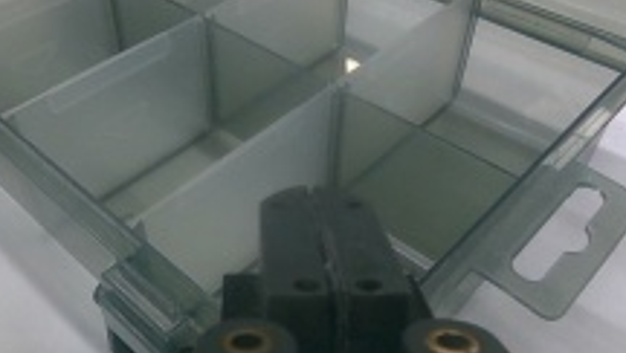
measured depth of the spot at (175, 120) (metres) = 0.183
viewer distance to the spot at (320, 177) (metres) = 0.164
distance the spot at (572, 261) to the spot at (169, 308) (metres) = 0.077
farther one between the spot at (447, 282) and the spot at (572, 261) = spot at (572, 261)
